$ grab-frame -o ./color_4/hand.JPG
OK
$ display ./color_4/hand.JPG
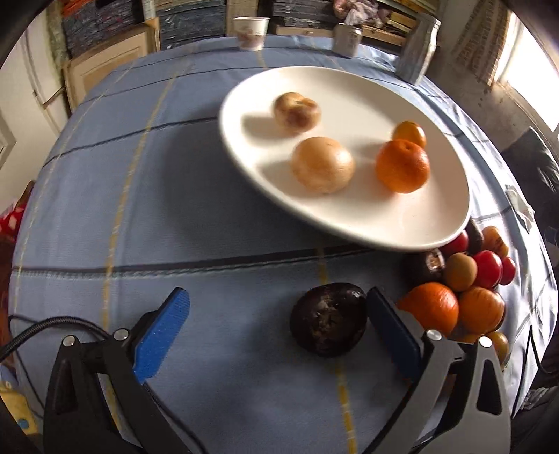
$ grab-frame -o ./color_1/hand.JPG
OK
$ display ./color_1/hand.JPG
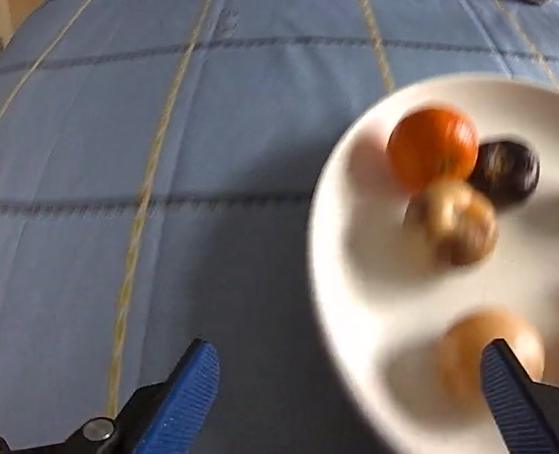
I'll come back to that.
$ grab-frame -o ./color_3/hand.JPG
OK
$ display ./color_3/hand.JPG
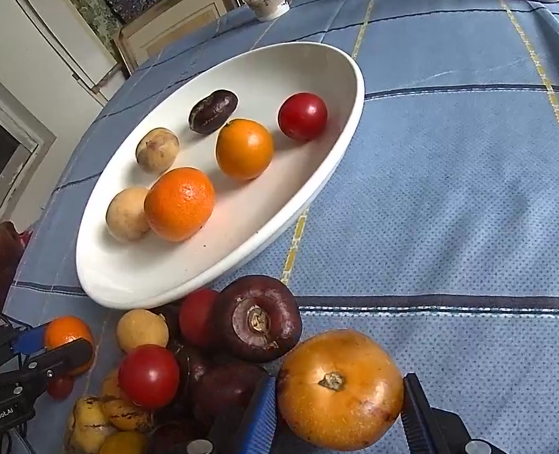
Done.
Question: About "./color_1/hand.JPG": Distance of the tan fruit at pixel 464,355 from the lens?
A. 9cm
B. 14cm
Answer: B

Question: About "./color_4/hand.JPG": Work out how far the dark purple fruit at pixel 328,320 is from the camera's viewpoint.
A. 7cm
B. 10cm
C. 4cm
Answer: B

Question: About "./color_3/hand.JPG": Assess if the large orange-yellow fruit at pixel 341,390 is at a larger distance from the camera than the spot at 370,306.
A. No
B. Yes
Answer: A

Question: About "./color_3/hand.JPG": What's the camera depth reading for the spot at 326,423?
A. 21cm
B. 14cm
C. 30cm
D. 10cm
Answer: D

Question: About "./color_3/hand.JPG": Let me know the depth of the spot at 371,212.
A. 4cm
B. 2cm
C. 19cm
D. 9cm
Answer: C

